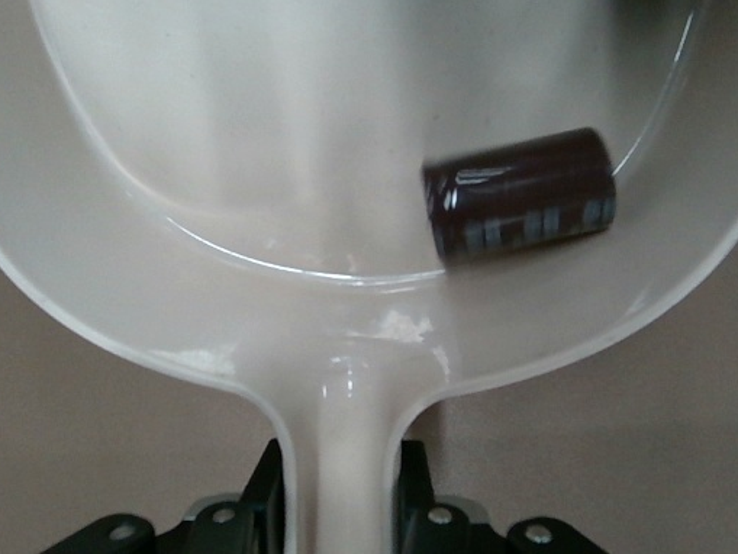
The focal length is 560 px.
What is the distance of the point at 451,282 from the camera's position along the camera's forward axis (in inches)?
7.16

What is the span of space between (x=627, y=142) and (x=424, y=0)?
0.077 m

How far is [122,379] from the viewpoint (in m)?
0.217

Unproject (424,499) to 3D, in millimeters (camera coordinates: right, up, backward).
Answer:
(12, -50, -126)

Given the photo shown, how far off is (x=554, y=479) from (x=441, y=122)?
13.6 centimetres

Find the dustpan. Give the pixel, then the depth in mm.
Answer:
[202, 103], 184 mm

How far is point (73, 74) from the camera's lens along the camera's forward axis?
0.180 metres

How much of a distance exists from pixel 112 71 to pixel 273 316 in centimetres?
9.5

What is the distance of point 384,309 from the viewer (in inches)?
7.08

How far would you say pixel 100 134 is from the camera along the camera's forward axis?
0.602 ft

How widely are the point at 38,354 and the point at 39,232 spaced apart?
88 mm

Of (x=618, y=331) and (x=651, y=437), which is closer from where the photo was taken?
(x=618, y=331)

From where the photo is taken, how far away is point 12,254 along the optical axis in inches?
5.50

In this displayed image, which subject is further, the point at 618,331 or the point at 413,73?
the point at 413,73

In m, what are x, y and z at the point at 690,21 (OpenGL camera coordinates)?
(0.095, 0.075, -0.163)

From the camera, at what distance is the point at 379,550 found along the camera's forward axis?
13.6 cm

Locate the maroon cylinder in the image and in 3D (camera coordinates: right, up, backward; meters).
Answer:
(519, 197), at (0.046, 0.024, -0.170)

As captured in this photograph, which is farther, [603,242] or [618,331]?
[603,242]

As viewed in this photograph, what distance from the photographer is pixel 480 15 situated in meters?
0.173
